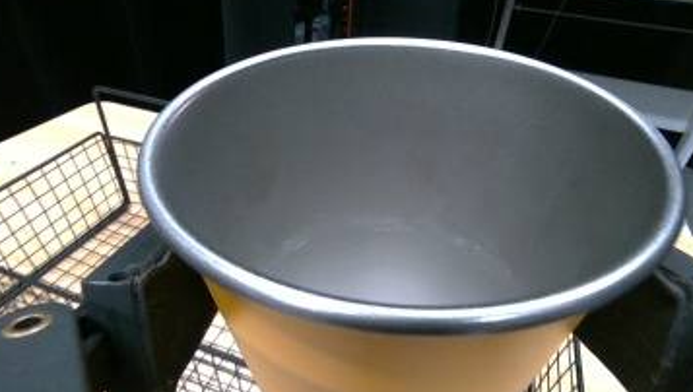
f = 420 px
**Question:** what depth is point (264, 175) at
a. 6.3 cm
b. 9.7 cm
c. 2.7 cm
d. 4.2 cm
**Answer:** b

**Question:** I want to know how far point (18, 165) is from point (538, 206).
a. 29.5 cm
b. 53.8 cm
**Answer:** b

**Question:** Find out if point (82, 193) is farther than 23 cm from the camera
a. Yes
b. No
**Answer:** a

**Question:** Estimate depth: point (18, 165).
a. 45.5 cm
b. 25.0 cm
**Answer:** a

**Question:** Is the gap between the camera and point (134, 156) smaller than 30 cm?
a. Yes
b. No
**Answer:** b

